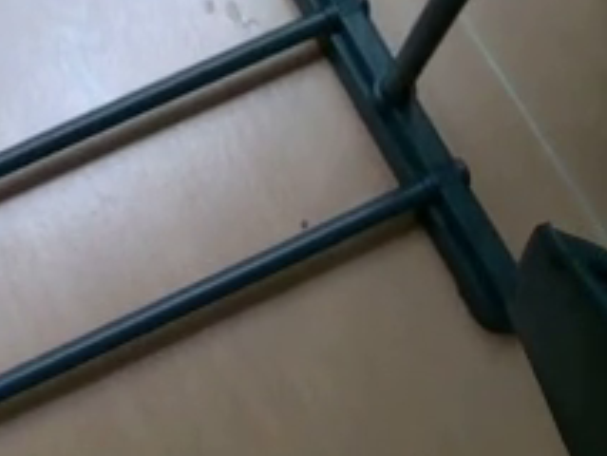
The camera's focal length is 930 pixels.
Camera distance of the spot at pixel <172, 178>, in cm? approximately 72.6cm
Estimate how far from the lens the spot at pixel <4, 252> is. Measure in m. approximately 0.689m
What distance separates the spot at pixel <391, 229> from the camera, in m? approximately 0.740m
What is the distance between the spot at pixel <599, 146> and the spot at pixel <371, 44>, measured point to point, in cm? approximately 19.3cm
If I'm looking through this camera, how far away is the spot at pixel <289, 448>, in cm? approximately 67.6cm
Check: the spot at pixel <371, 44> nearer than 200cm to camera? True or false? true
